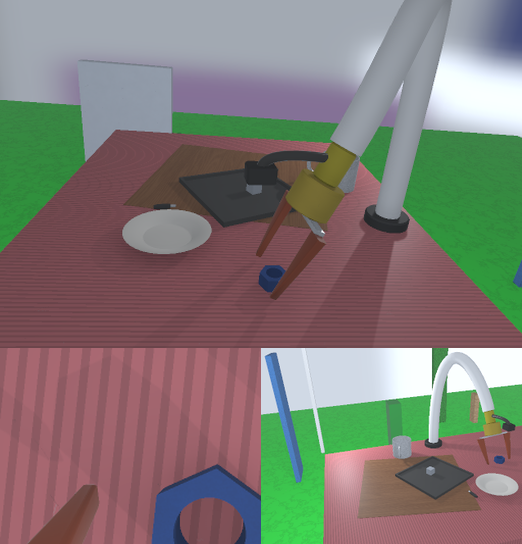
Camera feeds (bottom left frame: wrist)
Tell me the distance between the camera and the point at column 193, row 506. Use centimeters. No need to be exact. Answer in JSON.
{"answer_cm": 16}
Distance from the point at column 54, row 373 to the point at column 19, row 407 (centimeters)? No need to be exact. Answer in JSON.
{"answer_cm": 2}
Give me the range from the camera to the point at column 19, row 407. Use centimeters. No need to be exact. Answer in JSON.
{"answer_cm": 18}
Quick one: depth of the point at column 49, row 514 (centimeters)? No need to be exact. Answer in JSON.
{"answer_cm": 18}
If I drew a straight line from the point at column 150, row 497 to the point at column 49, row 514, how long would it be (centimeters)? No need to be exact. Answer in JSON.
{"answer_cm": 4}
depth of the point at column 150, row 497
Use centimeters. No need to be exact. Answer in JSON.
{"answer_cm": 17}
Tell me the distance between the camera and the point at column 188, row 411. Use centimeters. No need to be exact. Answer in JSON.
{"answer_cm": 16}
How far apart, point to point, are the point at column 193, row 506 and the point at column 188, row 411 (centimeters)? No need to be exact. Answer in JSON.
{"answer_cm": 4}
